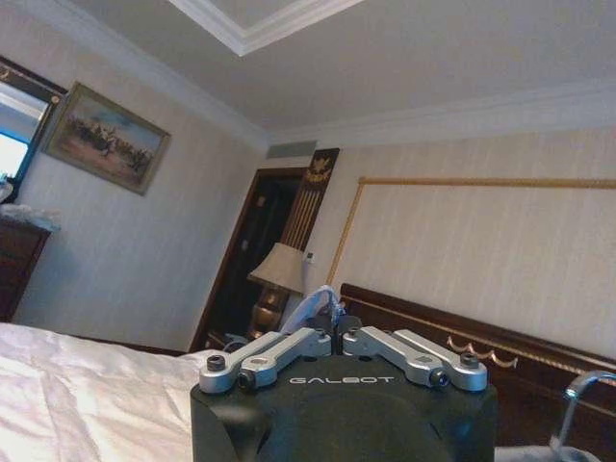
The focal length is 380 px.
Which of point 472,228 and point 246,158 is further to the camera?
point 246,158

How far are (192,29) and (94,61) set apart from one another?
3.166 ft

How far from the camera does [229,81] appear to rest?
3.211 m

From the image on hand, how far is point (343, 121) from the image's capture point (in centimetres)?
320.9

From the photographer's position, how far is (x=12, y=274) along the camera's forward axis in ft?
7.960

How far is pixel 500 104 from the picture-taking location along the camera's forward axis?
2271 mm

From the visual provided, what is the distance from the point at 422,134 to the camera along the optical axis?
8.640ft

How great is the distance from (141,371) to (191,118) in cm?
279.0

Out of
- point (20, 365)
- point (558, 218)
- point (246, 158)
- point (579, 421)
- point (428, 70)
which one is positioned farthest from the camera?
point (246, 158)

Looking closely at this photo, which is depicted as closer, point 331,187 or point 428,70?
point 428,70

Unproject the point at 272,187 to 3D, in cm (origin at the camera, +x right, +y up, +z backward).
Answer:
(-38.3, 50.9, -396.6)

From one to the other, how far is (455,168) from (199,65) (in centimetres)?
220.6

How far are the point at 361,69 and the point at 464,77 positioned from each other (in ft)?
2.113

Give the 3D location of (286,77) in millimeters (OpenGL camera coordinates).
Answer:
(-175, 1198, -2857)

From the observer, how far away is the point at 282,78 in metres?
2.893

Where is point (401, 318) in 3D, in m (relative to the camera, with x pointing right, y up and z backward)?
(0.532, -0.474, -2.187)

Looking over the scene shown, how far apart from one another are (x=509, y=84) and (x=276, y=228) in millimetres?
2392

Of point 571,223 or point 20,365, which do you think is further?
point 571,223

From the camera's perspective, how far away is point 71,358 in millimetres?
1220

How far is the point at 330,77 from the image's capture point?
267.1 centimetres

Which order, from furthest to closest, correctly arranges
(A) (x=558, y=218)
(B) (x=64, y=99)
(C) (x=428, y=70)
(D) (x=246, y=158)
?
(D) (x=246, y=158)
(B) (x=64, y=99)
(C) (x=428, y=70)
(A) (x=558, y=218)

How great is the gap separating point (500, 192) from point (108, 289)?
10.219 feet

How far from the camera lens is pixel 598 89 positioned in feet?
6.274
